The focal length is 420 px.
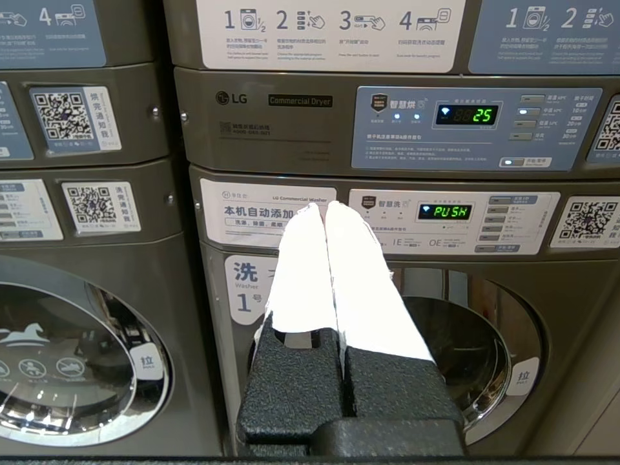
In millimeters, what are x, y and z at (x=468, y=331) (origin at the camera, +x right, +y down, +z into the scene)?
(274, 172, 748)

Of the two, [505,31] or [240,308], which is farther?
[240,308]

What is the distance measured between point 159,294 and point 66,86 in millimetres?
360

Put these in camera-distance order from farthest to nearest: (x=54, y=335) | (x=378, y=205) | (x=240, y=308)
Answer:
(x=54, y=335), (x=240, y=308), (x=378, y=205)

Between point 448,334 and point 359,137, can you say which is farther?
point 448,334

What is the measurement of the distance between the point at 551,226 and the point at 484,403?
43.2cm

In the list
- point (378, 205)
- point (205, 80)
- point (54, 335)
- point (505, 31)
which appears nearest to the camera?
point (505, 31)

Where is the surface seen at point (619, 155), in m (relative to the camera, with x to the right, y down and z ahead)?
(0.391, -0.098, 0.554)

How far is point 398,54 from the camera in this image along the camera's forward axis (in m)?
0.474

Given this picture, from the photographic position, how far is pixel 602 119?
20.55 inches

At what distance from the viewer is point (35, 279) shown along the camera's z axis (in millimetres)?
687

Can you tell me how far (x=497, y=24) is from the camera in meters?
0.457

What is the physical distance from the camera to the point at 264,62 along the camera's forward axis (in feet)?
1.590

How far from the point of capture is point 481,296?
2.274 feet

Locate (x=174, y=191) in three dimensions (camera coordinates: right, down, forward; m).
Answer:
(-0.207, -0.063, 0.644)

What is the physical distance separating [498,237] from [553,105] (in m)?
0.191

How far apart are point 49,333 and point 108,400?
211 millimetres

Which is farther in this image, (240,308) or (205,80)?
(240,308)

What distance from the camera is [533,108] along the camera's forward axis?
0.509m

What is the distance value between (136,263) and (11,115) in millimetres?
272

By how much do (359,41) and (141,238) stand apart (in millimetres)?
429

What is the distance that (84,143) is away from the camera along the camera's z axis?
559 mm

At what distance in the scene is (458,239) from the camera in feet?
2.020
